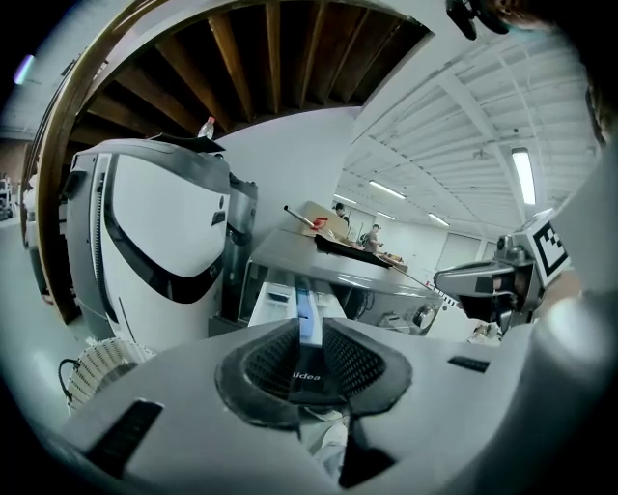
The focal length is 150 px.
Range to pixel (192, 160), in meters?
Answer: 0.316 meters
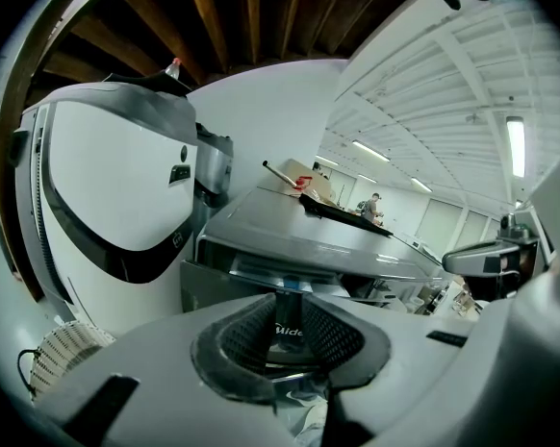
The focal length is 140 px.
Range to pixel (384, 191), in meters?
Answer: 4.894 meters
